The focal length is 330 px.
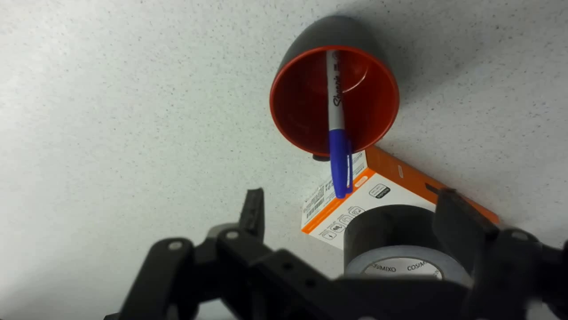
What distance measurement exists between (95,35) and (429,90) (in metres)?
0.314

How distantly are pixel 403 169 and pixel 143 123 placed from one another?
0.290 metres

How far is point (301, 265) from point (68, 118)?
390 mm

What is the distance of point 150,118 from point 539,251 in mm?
354

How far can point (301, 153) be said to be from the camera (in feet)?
1.193

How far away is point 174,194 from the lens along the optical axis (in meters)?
0.442

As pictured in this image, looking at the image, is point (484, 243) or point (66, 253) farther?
point (66, 253)

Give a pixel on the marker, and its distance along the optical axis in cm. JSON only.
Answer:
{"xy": [337, 124], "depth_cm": 24.3}

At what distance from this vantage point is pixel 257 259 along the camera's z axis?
3.80 inches

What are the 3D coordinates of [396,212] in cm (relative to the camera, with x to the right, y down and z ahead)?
(11.2, 5.2, 33.0)

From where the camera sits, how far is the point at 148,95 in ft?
1.123

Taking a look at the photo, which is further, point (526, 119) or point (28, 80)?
point (28, 80)

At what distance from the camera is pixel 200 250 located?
11.6 cm

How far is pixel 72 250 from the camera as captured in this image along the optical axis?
57.8 centimetres

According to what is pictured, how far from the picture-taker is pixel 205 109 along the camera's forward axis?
1.127 ft

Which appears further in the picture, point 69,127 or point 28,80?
point 69,127

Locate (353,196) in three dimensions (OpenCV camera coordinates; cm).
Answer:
(7.0, 3.6, 33.5)

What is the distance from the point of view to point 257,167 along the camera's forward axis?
15.25 inches
